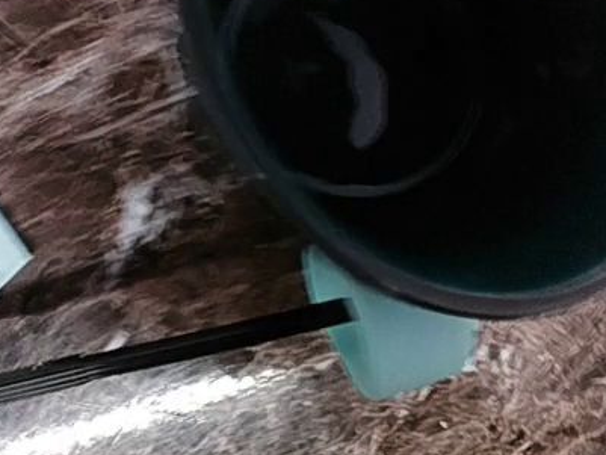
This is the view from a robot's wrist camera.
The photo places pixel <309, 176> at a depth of 13.4 cm.
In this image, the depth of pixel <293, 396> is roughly 15.0 cm.
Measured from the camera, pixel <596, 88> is 9.5 cm away.
